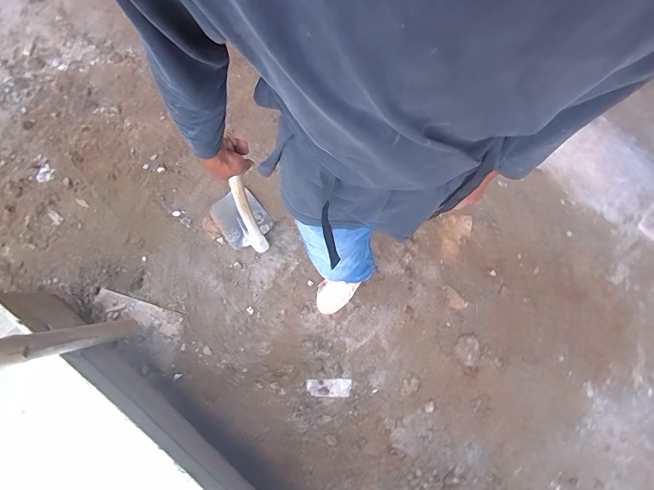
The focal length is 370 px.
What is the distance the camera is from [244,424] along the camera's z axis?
118.1 centimetres

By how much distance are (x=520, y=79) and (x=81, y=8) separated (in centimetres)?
171.9

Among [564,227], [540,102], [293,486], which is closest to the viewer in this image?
[540,102]

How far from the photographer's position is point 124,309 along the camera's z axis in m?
1.207

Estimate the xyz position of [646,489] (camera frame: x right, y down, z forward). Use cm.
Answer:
(110.9, 85.0, 128.2)

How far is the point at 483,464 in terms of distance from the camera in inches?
49.13

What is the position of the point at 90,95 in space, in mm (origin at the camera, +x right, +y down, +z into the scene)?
(-854, -539, 1336)

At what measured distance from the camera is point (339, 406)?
1253 mm

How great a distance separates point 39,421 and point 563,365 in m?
1.712

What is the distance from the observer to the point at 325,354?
128.1cm

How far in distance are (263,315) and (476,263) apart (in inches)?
31.95

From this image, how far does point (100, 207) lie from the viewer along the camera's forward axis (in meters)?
1.272

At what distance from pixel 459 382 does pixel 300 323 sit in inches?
23.39

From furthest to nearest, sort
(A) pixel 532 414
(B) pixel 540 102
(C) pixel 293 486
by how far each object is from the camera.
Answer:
(A) pixel 532 414 → (C) pixel 293 486 → (B) pixel 540 102

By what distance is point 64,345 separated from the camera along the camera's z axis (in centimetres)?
84.7

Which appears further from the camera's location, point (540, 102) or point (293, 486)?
point (293, 486)

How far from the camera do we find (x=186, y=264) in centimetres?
126.7

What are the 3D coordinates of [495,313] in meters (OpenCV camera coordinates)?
(0.617, 0.252, 1.352)

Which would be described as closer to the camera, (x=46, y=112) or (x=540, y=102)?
(x=540, y=102)

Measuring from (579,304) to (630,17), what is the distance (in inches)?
57.67

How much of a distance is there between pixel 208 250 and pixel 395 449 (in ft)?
3.045

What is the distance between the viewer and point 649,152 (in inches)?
59.62

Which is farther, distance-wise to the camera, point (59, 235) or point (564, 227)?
point (564, 227)
